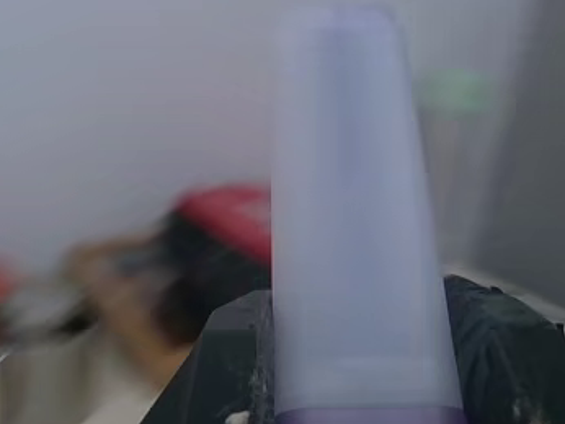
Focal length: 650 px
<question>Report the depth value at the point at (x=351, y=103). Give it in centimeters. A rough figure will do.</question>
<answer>11 centimeters</answer>
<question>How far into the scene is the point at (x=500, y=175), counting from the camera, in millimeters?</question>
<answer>919 millimeters</answer>
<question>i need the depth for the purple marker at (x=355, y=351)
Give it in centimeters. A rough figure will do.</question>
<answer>8 centimeters</answer>
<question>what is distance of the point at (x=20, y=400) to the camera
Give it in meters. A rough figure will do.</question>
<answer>0.40 meters</answer>
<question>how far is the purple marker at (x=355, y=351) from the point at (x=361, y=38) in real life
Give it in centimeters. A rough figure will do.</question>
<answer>6 centimeters</answer>
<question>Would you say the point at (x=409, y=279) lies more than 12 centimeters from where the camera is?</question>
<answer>No</answer>
